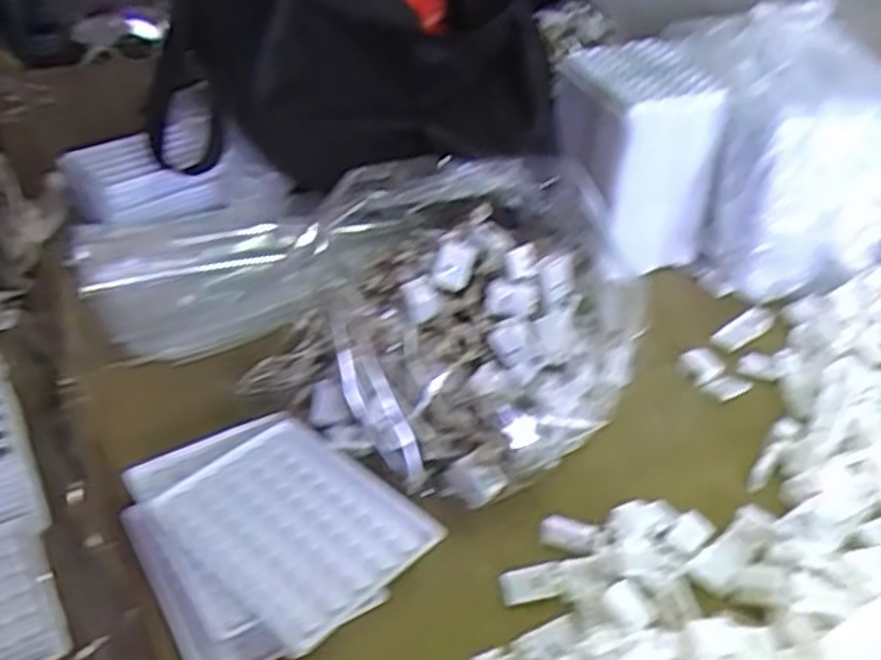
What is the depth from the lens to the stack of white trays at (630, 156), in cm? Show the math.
Opposite edges: (641, 40), (641, 274)
Real size across the view ≈ 20.0 cm
Size in the image = 274 − 40 = 234 px
Focal length ≈ 850 px
Depth = focal length × real size / size in the image = 850 × 20.0 / 234 = 72.6 cm
